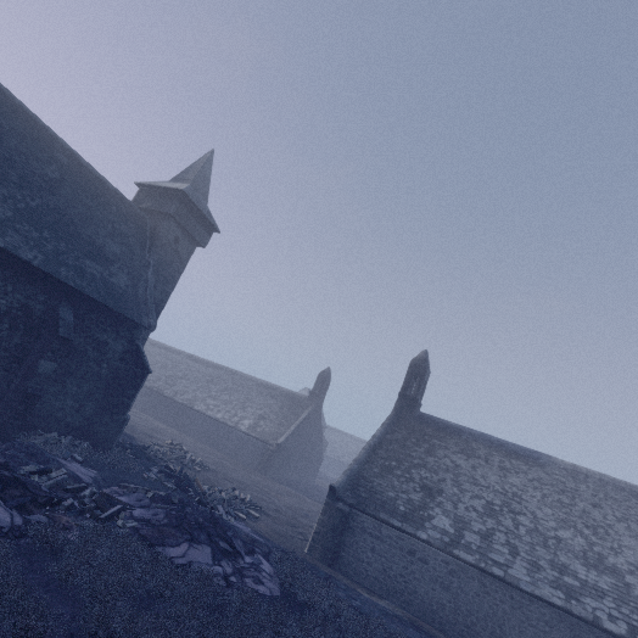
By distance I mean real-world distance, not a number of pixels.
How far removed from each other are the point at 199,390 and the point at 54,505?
3541cm

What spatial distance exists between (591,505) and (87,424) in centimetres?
2514

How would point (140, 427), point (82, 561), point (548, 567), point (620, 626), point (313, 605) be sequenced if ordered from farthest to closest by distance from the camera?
point (140, 427) → point (548, 567) → point (620, 626) → point (313, 605) → point (82, 561)

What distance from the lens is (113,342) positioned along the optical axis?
19.4 meters

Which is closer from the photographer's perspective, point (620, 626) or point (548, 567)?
point (620, 626)

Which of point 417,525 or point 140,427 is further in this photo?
point 140,427

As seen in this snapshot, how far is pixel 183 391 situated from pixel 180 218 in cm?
2719

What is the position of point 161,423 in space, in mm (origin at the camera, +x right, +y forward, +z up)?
(-17890, 42689, -11774)

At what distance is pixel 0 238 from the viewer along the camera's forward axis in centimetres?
1391

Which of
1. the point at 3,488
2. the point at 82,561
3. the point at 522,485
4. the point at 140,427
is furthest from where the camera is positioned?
the point at 140,427

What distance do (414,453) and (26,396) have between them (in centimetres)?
1896

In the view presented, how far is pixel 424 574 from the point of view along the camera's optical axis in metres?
16.6

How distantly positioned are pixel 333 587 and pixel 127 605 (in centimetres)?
853

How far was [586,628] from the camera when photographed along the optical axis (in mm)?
14501

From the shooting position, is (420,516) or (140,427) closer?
(420,516)

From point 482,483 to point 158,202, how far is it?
24.3 meters

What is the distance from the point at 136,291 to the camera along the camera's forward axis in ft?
68.7

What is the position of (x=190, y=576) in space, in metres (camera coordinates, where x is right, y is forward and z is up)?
(-3.53, 10.27, -7.03)

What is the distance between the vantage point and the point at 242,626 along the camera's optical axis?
29.0ft

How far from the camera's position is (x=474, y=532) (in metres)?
17.5

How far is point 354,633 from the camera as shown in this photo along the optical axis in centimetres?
1149

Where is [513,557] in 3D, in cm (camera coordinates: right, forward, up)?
(804, 1653, -995)

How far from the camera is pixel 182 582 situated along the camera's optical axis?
9.81m
